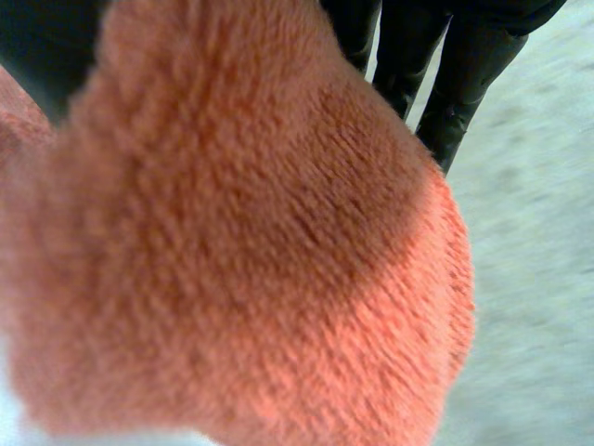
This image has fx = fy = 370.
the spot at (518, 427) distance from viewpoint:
406 mm
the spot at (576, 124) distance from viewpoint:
443 mm
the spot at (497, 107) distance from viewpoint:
475 mm
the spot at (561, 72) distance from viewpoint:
459 mm
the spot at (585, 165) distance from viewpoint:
432 mm
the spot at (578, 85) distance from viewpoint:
450 mm
